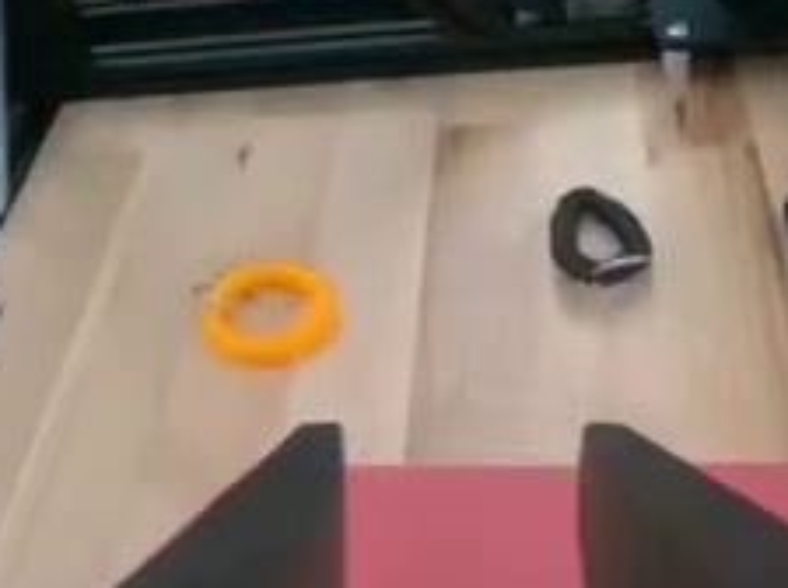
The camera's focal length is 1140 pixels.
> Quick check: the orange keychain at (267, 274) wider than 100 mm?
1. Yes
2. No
2
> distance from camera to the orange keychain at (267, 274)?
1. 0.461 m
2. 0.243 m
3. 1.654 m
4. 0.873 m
1
